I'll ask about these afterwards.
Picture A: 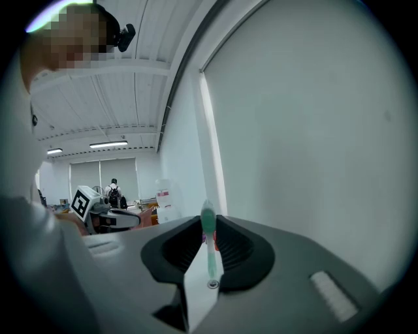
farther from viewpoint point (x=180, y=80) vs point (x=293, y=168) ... point (x=180, y=80)
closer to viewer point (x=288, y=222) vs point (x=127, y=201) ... point (x=288, y=222)
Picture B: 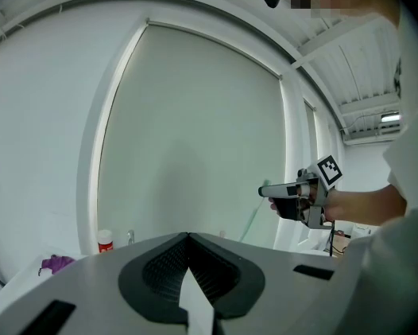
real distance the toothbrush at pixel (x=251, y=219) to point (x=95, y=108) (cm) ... 124.4
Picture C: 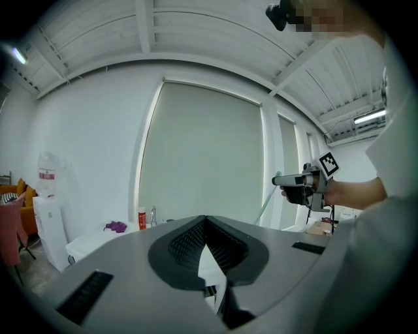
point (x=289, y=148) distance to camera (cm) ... 147.0
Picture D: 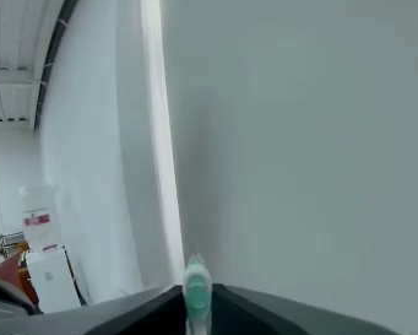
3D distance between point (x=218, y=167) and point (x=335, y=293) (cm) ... 42.6
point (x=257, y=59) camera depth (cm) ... 42.2
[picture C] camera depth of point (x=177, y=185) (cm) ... 97.6
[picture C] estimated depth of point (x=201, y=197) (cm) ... 102.1
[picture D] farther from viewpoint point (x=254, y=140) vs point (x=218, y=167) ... point (x=218, y=167)
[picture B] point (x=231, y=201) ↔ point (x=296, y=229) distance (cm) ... 77.1
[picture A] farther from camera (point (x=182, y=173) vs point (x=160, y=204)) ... point (x=160, y=204)
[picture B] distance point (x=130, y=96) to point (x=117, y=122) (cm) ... 18.5
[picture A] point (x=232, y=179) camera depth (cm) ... 74.3
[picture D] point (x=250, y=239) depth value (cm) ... 44.9
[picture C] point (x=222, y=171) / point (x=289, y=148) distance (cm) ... 141.3
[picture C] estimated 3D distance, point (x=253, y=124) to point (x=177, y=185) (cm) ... 132.8
